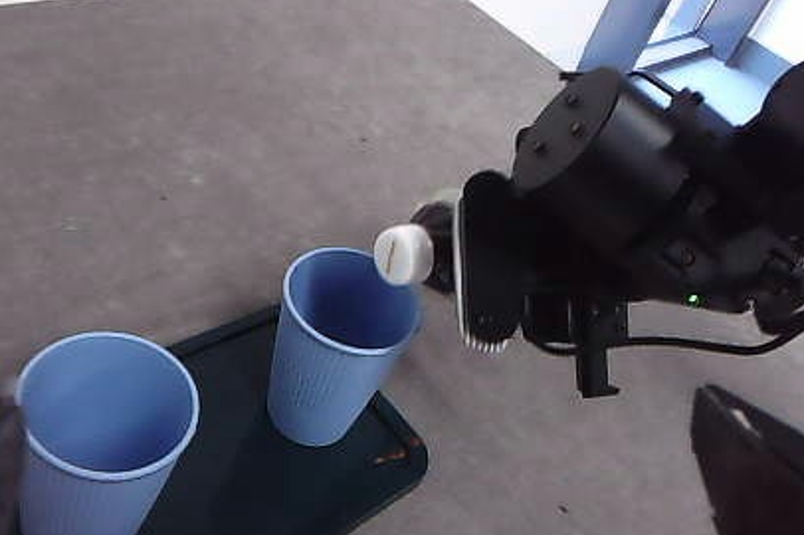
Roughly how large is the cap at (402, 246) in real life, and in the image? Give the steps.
Physical size ≈ 3.0 cm
Opposite edges: (402, 224), (402, 284)
Size in pixels = 284 - 224 = 60 px
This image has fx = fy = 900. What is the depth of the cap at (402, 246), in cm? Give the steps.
Distance from the camera = focal length * physical size / size in pixels = 900 * 3.0 / 60 = 45.0 cm
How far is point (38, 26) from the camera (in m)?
0.847
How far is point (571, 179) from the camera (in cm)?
36.7
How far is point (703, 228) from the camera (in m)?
0.367
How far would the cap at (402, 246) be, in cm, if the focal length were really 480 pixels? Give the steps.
Distance from the camera = focal length * physical size / size in pixels = 480 * 3.0 / 60 = 24.0 cm
